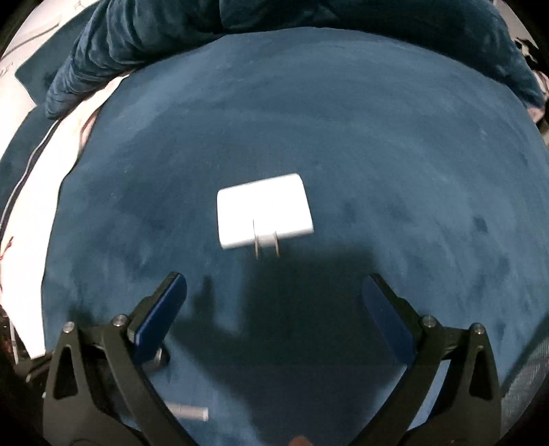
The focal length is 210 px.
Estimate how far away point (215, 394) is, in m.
0.11
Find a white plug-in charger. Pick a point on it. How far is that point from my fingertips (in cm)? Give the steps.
Where the fingertips would meet: pixel (274, 278), depth ≈ 12.9 cm
White plug-in charger: pixel (264, 209), depth ≈ 14.9 cm
Ahead = object depth - fingertip depth = 14.9 - 12.9 = 2.0 cm
Right of the fingertips ≈ -0.7 cm
Down from the fingertips ≈ -4.4 cm
Total distance = √(ahead² + right² + down²) = √(2.0² + (-0.7)² + (-4.4)²) = 4.9 cm
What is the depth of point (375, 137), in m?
0.17
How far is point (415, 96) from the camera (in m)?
0.19
